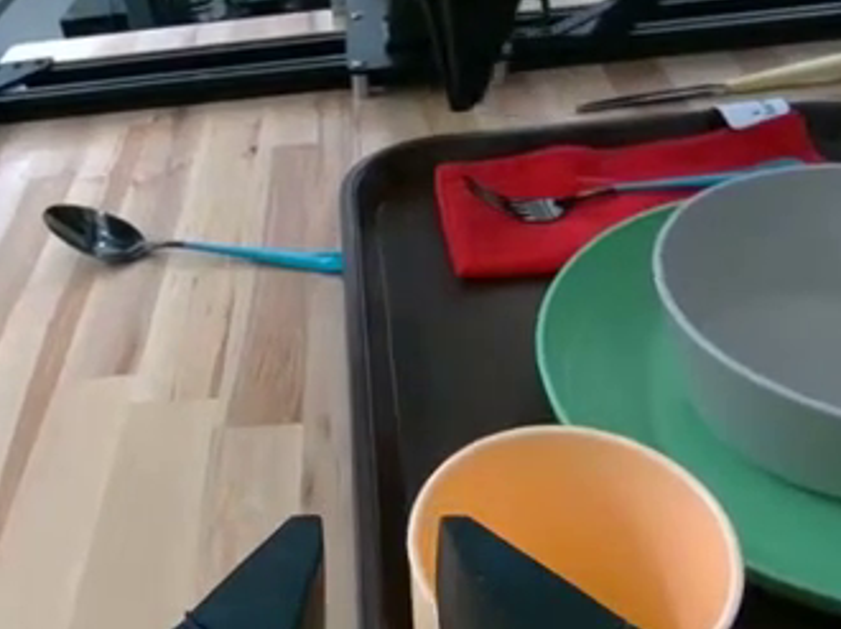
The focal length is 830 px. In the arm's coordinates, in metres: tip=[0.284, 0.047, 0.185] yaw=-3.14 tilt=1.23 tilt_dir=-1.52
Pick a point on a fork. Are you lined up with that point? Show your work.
Fork: pixel (541, 210)
Going straight down, the gripper lands: below the image
Gap right in the image ≈ 0.101 m
Gap up in the image ≈ 0.384 m
Image right, in the arm's axes = (cos(yaw), sin(yaw)) = (cos(-3.14), sin(-3.14)) = (-1.000, -0.002)
Image up, in the arm's axes = (-sin(yaw), cos(yaw)) = (0.002, -1.000)
Move = gap right × image right + gap up × image up = 0.101 × (-1.000, -0.002) + 0.384 × (0.002, -1.000) = (-0.100, -0.384) m
New position = tip + move = (0.284, 0.047) + (-0.100, -0.384) = (0.184, -0.337) m
Distance to move = √((-0.100)² + (-0.384)²) = 0.397 m
Lined up (within 0.02 m)? 0.397 ≥ 0.02, so no
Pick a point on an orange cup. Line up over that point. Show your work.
Orange cup: pixel (602, 510)
Going straight down, the gripper lands: below the image
Gap right in the image ≈ 0.063 m
Gap up in the image ≈ 0.109 m
Image right, in the arm's axes = (cos(yaw), sin(yaw)) = (cos(-3.14), sin(-3.14)) = (-1.000, -0.002)
Image up, in the arm's axes = (-sin(yaw), cos(yaw)) = (0.002, -1.000)
Move = gap right × image right + gap up × image up = 0.063 × (-1.000, -0.002) + 0.109 × (0.002, -1.000) = (-0.063, -0.109) m
New position = tip + move = (0.284, 0.047) + (-0.063, -0.109) = (0.221, -0.062) m
Distance to move = √((-0.063)² + (-0.109)²) = 0.126 m
Lined up already (within 0.02 m)? 0.126 ≥ 0.02, so no
